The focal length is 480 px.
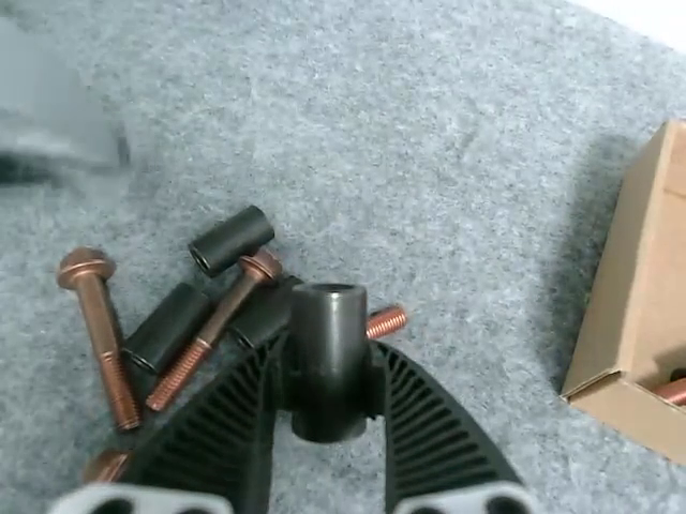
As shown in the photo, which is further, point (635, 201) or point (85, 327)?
point (635, 201)

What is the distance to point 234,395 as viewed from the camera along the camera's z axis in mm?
96

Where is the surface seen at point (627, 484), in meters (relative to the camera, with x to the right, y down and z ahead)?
(0.104, 0.087, 0.185)

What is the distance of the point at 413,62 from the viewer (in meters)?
0.30

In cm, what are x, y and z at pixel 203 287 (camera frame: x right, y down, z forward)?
(-6.4, 1.3, 20.4)

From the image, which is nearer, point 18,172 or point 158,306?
point 158,306

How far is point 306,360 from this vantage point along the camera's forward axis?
0.360ft

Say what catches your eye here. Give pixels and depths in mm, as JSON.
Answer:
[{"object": "black cylindrical sleeve", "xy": [327, 315], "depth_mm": 108}]

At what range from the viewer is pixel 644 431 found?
186mm

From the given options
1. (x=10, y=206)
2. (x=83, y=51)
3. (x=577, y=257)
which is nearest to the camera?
(x=10, y=206)

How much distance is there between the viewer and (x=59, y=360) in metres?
0.18

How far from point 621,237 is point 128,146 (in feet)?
0.78

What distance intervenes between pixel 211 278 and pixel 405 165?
0.12 m

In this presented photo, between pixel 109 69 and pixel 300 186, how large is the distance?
12.5 centimetres

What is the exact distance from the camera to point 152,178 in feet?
0.74

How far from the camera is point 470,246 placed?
9.15 inches

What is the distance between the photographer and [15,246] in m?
0.20

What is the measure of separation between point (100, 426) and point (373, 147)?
6.97 inches
